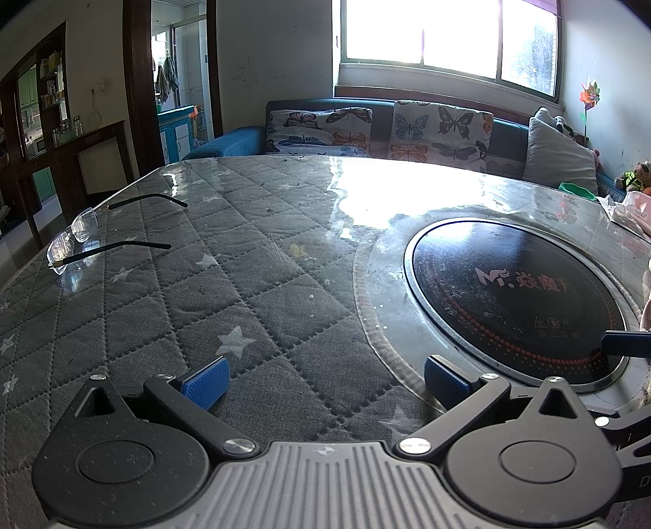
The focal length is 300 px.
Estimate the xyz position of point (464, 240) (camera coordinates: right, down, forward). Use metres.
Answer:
(0.137, -0.046, 0.278)

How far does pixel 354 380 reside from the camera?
15.4 centimetres

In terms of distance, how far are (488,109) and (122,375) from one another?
2.43m

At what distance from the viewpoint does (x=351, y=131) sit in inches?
60.69

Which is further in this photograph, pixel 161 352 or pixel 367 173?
pixel 367 173

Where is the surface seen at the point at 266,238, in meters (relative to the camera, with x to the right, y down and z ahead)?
(-0.056, -0.044, 0.272)

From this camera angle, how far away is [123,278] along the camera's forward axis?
0.23 meters

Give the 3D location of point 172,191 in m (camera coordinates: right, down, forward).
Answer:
(-0.233, -0.142, 0.396)

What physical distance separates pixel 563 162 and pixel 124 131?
3.22 m

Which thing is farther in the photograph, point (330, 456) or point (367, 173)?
point (367, 173)

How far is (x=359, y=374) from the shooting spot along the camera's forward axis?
0.16m

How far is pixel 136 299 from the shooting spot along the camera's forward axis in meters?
0.21

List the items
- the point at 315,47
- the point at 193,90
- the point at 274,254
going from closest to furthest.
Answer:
the point at 274,254 < the point at 315,47 < the point at 193,90

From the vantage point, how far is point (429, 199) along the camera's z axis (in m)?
0.36

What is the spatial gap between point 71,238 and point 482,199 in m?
0.54

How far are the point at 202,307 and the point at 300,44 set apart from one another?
1.97m

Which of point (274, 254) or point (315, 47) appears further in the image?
point (315, 47)

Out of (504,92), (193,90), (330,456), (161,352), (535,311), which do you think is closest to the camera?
(330,456)

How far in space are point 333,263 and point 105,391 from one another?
19.2 cm

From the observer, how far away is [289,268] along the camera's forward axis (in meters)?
0.24

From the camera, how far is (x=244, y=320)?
0.19m

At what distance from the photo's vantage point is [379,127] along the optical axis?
1.57 metres

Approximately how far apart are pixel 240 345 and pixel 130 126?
2611mm
